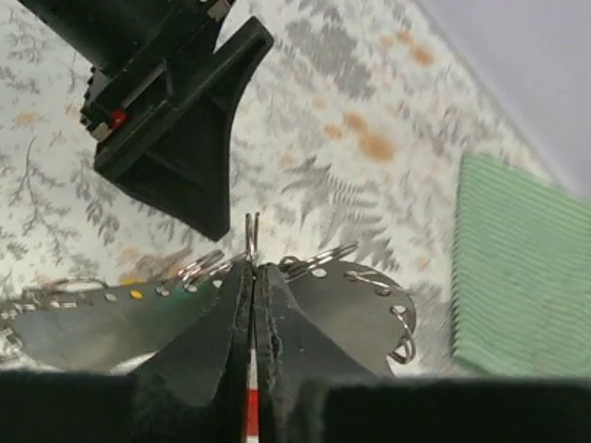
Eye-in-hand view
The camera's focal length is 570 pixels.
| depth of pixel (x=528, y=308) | 61cm |
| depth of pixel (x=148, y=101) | 26cm |
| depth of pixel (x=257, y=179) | 59cm |
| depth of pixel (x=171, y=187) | 29cm |
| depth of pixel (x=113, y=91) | 26cm |
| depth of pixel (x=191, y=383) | 7cm |
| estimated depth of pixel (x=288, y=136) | 64cm |
